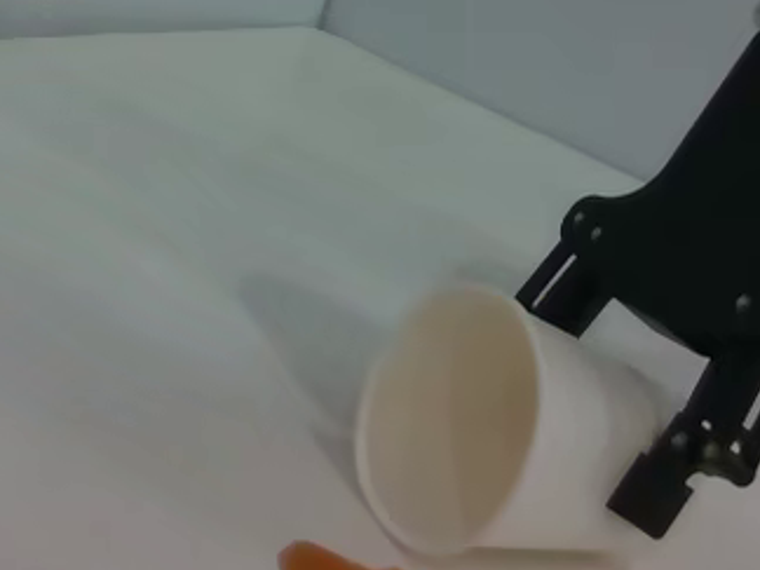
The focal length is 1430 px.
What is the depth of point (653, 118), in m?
0.90
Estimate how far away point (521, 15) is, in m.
0.94
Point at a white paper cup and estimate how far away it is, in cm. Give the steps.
Pixel: (498, 435)
Edge pixels: (362, 404), (639, 452)
Size in pixels = √((639 - 362)² + (452 - 404)²) = 281 px
True size ≈ 8.2 cm
Depth = focal length × true size / size in pixels = 1430 × 8.2 / 281 = 41.7 cm
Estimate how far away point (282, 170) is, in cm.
67.8
